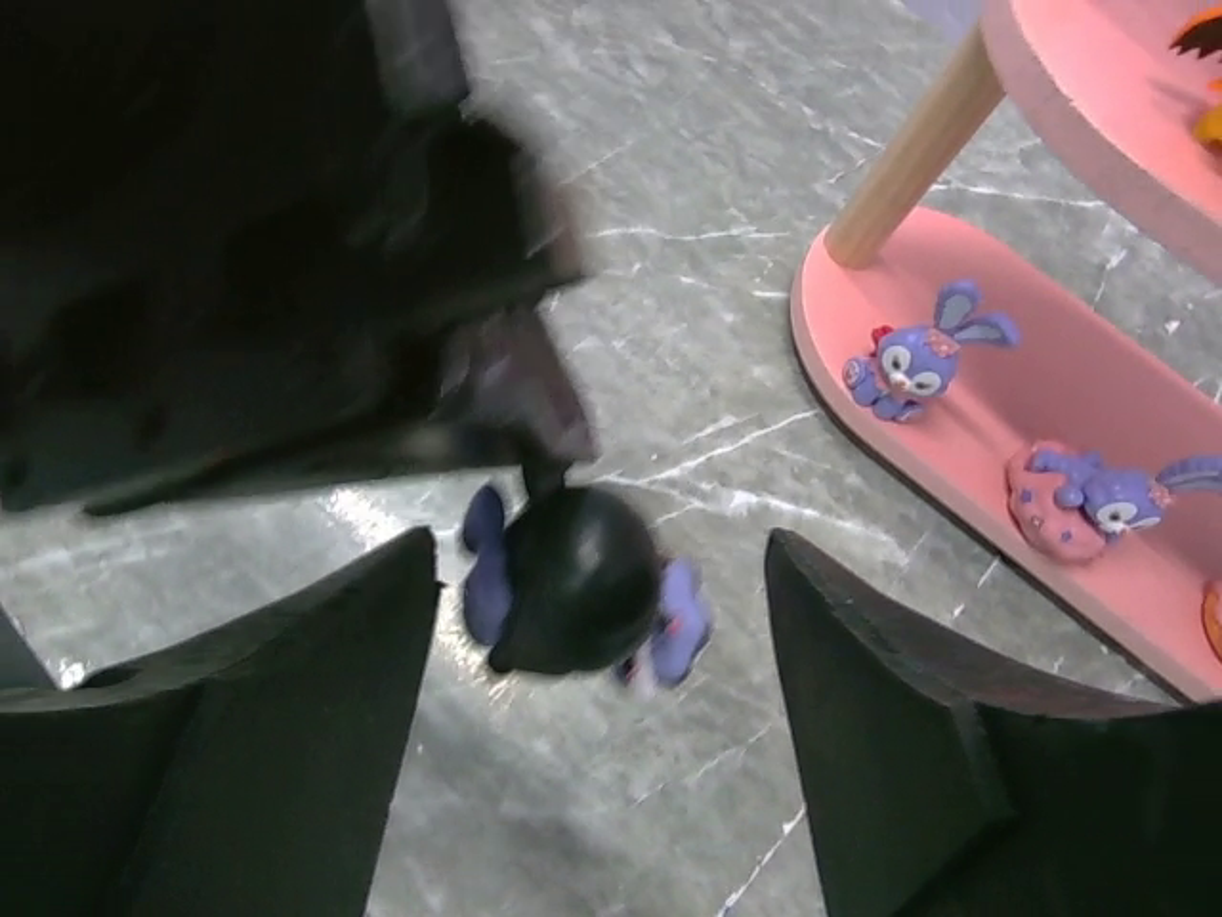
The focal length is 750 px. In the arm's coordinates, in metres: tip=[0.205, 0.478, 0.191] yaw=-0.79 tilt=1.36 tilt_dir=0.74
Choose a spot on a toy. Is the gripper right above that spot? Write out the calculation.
Toy: at (909, 367)
Spot straight below the gripper: (598, 547)
Error right in the image ≈ 0.159 m
Error up in the image ≈ 0.139 m
Image right, in the arm's axes = (cos(yaw), sin(yaw)) = (cos(-0.79), sin(-0.79)) = (0.704, -0.710)
Image up, in the arm's axes = (-sin(yaw), cos(yaw)) = (0.710, 0.704)
Move = error right × image right + error up × image up = 0.159 × (0.704, -0.710) + 0.139 × (0.710, 0.704) = (0.211, -0.015) m
New position = tip + move = (0.205, 0.478) + (0.211, -0.015) = (0.416, 0.463) m
Distance to move = √(0.211² + (-0.015)²) = 0.212 m
Lined up (within 0.02 m)? 0.212 ≥ 0.02, so no
